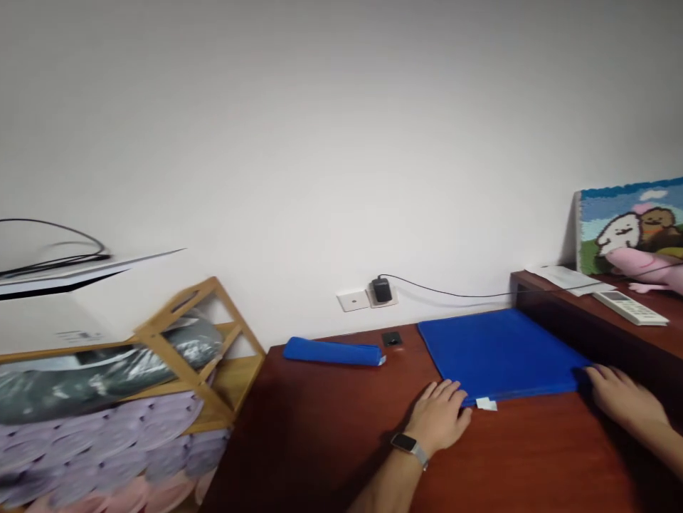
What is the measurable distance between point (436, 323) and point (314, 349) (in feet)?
1.274

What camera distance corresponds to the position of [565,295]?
50.4 cm

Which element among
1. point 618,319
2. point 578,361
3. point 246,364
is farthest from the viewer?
point 246,364

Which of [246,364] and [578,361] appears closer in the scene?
[578,361]

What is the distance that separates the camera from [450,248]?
3.930 ft

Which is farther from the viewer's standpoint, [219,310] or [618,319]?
[219,310]

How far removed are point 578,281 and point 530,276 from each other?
0.105 metres

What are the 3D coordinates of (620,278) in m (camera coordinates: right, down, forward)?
(0.732, 0.077, 0.515)

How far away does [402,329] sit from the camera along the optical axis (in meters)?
0.733

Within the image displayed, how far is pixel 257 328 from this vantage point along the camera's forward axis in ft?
4.233

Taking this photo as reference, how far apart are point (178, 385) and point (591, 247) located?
3.486ft

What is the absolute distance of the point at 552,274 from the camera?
0.595 metres

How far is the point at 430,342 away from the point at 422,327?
0.242 ft

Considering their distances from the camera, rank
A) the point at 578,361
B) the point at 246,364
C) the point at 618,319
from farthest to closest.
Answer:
the point at 246,364 > the point at 578,361 > the point at 618,319

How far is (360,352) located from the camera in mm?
628

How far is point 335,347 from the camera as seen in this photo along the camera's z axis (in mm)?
665

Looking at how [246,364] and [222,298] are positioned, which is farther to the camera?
[246,364]

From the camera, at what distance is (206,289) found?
0.580 meters

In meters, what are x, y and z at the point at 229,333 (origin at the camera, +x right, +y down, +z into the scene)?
(-0.282, 0.260, 0.630)

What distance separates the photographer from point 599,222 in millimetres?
525

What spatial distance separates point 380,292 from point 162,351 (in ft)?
1.506

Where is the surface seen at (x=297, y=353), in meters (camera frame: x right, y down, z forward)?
(-0.121, 0.369, 0.679)

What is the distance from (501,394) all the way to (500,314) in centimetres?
35.7
